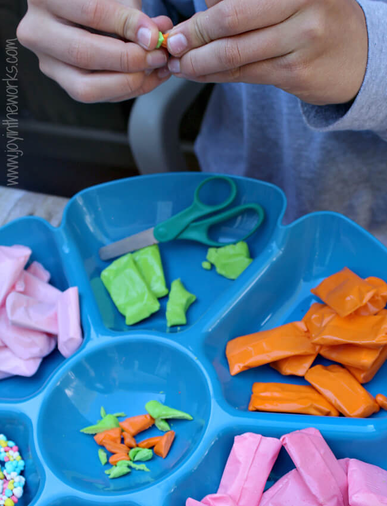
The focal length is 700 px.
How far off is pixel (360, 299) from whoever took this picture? It's about 417 millimetres away.
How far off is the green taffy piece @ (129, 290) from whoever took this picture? It's about 476 millimetres away.
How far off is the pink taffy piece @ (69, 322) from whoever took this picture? It's about 445 millimetres away.
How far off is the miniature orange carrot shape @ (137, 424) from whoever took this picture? It's about 421 millimetres away.
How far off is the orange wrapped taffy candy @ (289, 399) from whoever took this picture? It's about 413 millimetres away.
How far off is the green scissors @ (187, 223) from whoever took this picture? It's about 499 millimetres away.
